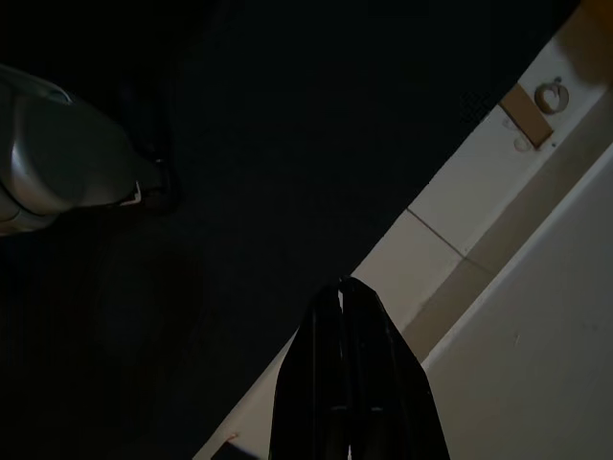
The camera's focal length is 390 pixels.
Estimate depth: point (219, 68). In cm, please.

56.4 cm

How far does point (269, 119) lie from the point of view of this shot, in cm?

58.9 cm

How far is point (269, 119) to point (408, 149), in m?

0.232 m

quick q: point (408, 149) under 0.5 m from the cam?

No

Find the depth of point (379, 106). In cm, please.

60.8 cm

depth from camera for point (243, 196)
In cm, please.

61.0 cm

